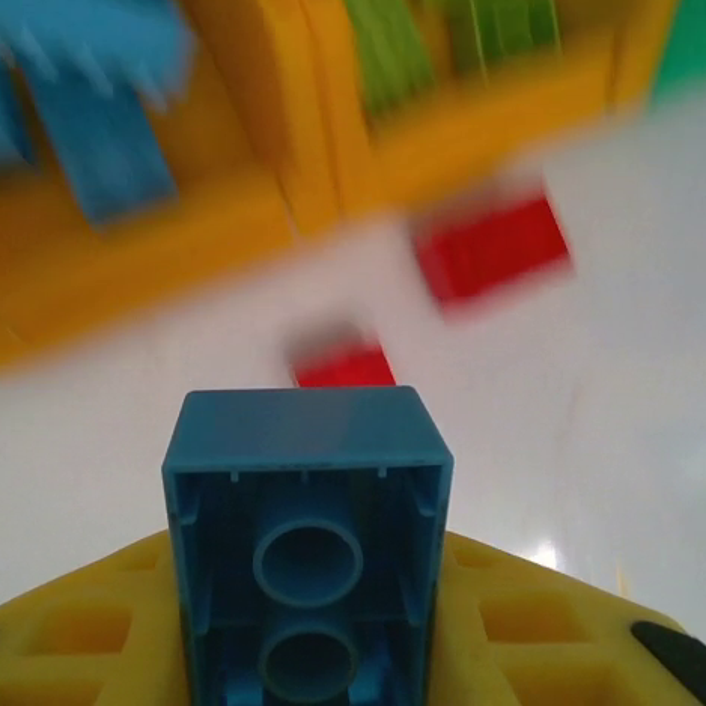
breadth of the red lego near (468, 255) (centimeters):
2.5
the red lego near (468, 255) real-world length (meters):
0.051
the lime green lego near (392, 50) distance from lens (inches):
8.3
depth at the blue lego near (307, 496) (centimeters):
6.8
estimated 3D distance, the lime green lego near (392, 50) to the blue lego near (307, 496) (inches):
7.5
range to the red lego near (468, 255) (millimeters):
210
